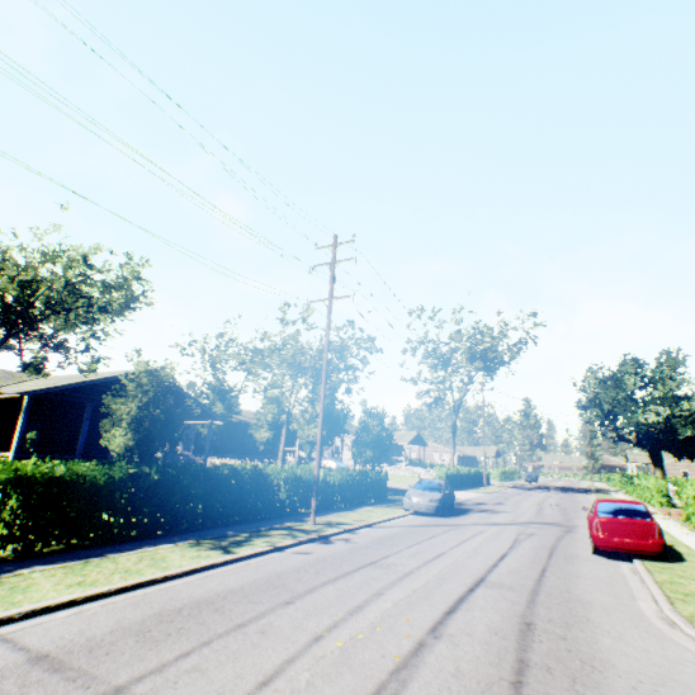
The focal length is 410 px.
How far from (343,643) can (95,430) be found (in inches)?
967

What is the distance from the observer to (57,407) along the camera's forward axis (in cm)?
2350

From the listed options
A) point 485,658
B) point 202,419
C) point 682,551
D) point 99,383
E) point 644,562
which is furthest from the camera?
point 202,419

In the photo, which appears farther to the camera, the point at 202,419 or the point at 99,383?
the point at 202,419

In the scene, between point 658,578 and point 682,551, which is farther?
point 682,551

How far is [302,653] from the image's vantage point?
530 centimetres

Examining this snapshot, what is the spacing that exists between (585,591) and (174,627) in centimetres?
807

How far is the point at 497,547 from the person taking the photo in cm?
1262

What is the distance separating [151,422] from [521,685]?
53.1 ft

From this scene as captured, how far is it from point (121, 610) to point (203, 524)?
780cm

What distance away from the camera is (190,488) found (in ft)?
43.1

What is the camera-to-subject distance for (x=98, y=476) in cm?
1086

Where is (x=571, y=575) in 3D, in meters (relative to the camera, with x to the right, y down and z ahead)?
(5.55, 5.66, 9.62)

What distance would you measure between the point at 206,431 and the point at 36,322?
24728 mm

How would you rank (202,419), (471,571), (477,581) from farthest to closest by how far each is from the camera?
(202,419) > (471,571) > (477,581)

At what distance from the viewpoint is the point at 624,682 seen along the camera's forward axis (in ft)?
15.4

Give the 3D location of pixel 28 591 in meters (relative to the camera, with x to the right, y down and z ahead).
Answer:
(-5.31, 4.11, 7.05)

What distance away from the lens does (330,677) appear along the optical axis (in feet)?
15.5

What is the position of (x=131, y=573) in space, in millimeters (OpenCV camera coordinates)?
(-4246, 4506, 8217)

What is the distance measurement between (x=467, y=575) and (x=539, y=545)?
5402 mm

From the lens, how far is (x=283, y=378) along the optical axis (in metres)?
21.2

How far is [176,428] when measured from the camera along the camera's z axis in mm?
17972
